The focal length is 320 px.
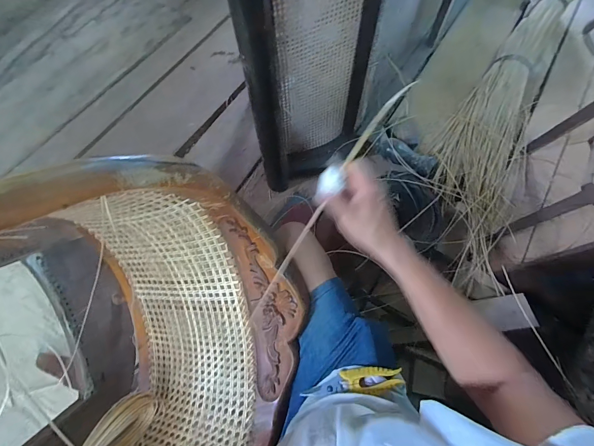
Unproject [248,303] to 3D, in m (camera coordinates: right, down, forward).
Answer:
(-0.090, 0.150, 0.590)

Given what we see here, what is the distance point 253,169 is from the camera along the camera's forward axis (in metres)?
1.199

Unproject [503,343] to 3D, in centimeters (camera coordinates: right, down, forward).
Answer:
(24.1, 14.1, 36.9)

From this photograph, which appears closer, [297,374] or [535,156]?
[297,374]

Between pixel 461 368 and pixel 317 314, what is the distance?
0.251 m

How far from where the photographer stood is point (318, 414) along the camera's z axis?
46.5 cm

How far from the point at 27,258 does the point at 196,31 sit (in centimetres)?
131.2

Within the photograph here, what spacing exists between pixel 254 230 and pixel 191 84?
44.12 inches

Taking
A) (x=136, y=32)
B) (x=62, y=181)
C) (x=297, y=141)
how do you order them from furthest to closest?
(x=136, y=32)
(x=297, y=141)
(x=62, y=181)

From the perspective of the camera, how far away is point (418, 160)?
1.103 meters

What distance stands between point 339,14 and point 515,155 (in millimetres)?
853

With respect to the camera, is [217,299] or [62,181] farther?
[217,299]

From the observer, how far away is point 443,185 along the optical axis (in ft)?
3.443

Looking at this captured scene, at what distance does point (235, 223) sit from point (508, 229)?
0.908 meters

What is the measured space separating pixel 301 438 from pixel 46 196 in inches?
16.07

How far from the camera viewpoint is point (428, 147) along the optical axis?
120.2cm

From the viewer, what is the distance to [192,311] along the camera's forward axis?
2.065ft

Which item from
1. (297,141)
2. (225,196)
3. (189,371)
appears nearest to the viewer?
(225,196)

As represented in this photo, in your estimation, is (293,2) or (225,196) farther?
(293,2)

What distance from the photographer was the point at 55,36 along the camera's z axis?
4.772 feet

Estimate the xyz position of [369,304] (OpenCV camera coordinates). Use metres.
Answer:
(0.228, 0.256, 1.000)

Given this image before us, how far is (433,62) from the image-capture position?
4.517ft

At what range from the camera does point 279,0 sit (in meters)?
0.671
